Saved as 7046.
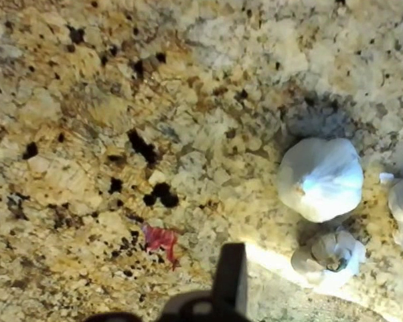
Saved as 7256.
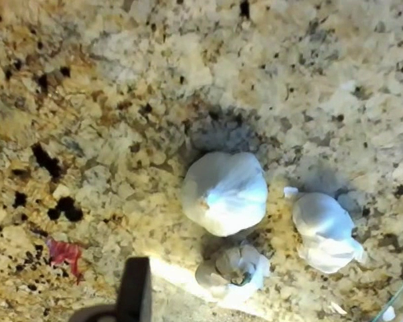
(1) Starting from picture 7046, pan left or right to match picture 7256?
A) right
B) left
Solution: A
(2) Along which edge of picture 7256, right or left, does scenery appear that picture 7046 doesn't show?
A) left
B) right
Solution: B
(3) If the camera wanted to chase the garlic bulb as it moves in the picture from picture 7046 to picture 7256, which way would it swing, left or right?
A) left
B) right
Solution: A
